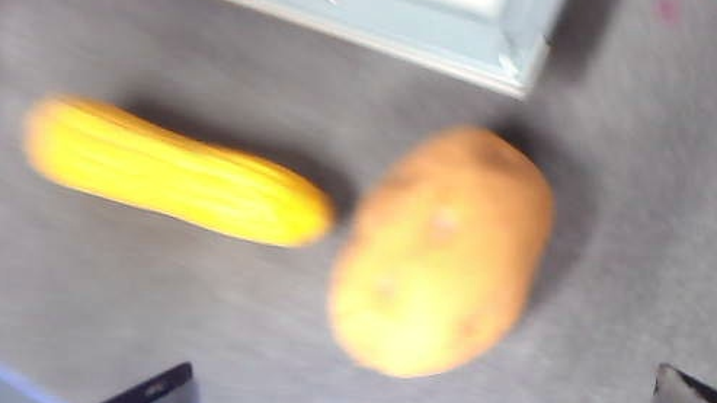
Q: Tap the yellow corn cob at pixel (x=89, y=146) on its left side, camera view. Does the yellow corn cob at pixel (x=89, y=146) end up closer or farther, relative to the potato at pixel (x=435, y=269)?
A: closer
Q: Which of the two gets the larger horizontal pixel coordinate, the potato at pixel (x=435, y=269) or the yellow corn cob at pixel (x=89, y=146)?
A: the potato
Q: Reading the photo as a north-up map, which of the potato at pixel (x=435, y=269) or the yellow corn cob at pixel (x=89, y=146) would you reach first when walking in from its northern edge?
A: the yellow corn cob
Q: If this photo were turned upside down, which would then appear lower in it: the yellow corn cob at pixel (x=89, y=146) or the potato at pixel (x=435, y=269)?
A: the yellow corn cob
